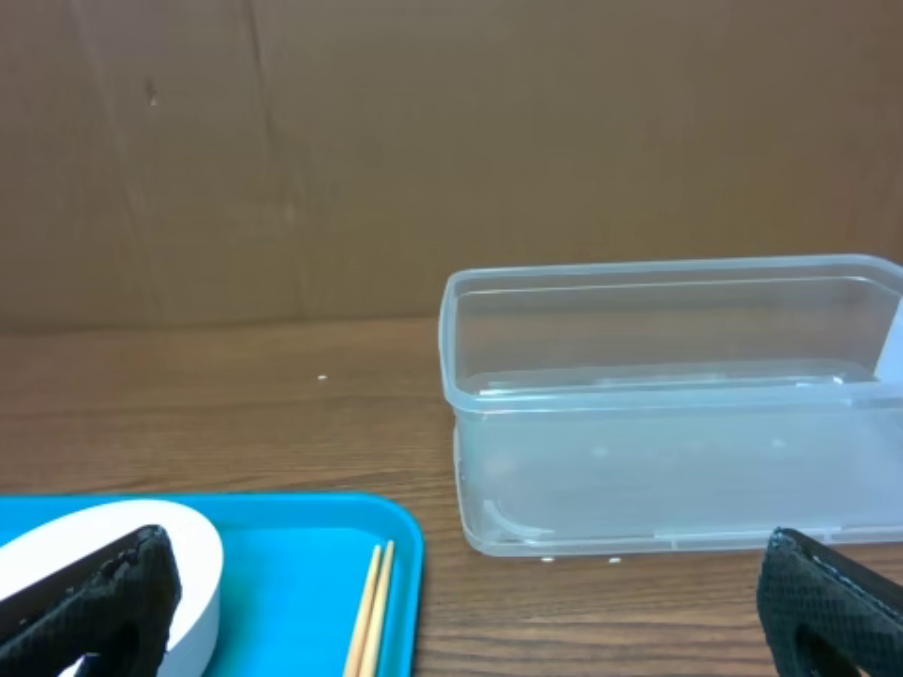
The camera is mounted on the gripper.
[request] sideways move needed to align with the small white bowl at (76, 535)? In cm, please. Just the number. Count left as positive.
[reply] 19.1
